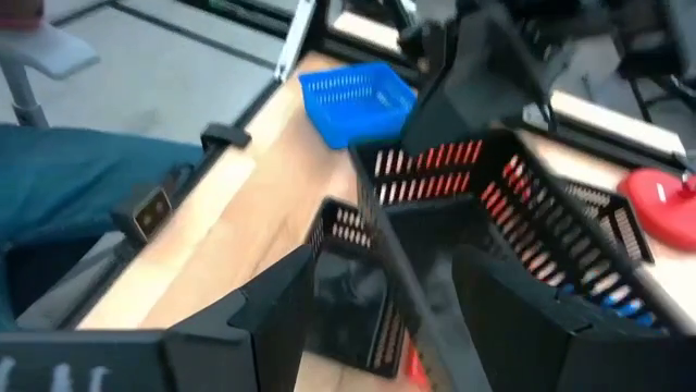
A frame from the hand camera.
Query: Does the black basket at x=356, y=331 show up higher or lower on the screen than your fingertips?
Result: lower
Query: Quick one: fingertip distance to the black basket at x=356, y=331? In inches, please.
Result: 10.0 in
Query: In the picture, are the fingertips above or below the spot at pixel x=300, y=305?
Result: above
